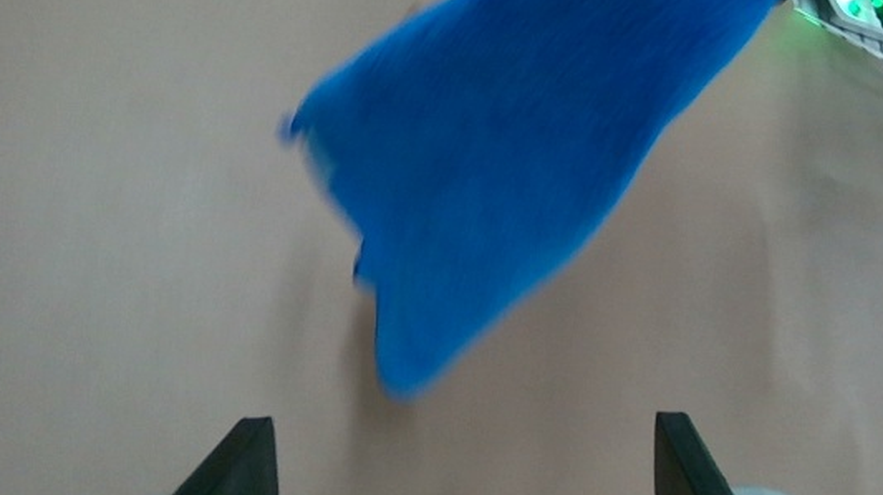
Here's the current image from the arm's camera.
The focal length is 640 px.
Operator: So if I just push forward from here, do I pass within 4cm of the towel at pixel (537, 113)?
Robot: no
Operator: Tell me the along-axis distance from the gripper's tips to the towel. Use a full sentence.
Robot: The axial distance from the jaws to the towel is 8.2cm.
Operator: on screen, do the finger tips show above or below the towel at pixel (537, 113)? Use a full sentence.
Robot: The finger tips appear below the towel at pixel (537, 113) in the camera image.
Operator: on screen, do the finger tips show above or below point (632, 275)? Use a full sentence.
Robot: The finger tips appear below point (632, 275) in the picture.
